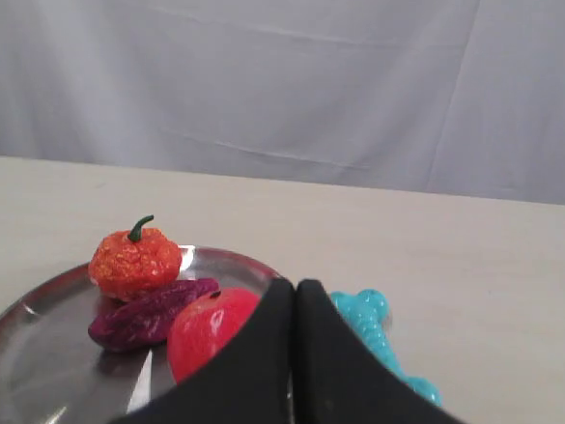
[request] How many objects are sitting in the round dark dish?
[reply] Three objects
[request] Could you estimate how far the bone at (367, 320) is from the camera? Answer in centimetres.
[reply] Roughly 38.4 cm.
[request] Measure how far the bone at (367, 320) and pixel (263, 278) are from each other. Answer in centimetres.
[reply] Roughly 12.2 cm.
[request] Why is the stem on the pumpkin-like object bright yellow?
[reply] The stem isn't bright yellow; it is dark green.
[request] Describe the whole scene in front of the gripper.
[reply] A round dark dish on a light tabletop holds an orange-red pumpkin-like object, a dark purple elongated object and a shiny red rounded object. A teal bone-shaped object lies on the table to the right of the dish, partly hidden by the dark gripper in the foreground. Behind the table is a plain pale grey backdrop.
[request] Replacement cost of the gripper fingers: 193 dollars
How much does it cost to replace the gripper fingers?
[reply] Replacing the gripper fingers costs 193 dollars.
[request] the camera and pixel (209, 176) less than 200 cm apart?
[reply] Yes.
